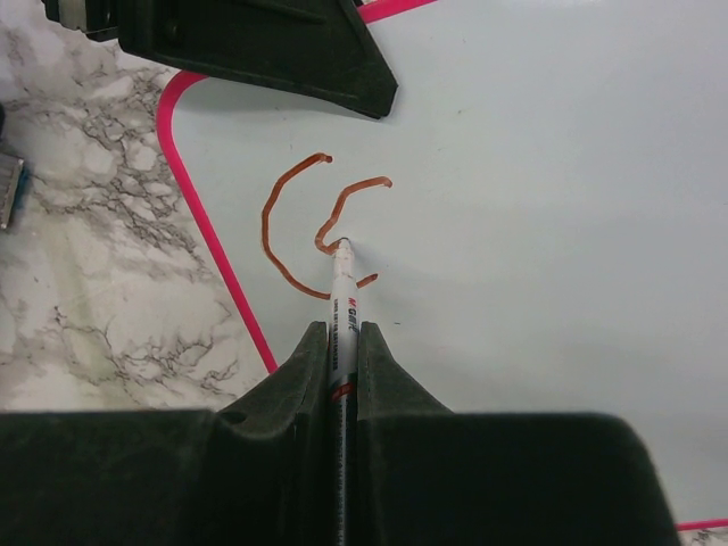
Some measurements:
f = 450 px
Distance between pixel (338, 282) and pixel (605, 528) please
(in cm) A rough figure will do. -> About 13 cm apart.
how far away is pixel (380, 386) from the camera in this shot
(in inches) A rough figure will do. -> 4 in.
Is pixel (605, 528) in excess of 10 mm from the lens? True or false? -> true
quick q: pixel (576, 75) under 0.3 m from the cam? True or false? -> true
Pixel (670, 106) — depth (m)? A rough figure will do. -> The camera is 0.16 m from pixel (670, 106).
